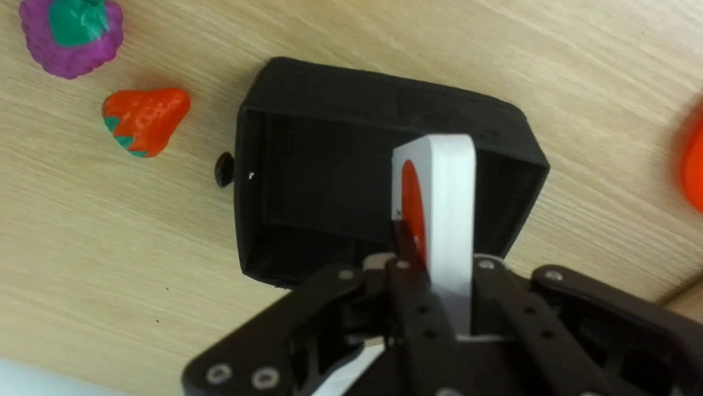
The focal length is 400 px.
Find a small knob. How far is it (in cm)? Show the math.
Pixel: (226, 161)
Opposite edges: (224, 152), (224, 186)
Size in pixels = 186 - 152 = 34 px
Real size ≈ 2.3 cm
Depth = focal length × real size / size in pixels = 400 × 2.3 / 34 = 27.1 cm
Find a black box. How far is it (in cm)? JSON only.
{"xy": [328, 117], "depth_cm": 20.6}
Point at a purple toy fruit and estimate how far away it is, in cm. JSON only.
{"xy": [72, 28], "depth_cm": 20.8}
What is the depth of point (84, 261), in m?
0.396
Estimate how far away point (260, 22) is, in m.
0.241
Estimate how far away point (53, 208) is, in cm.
35.3
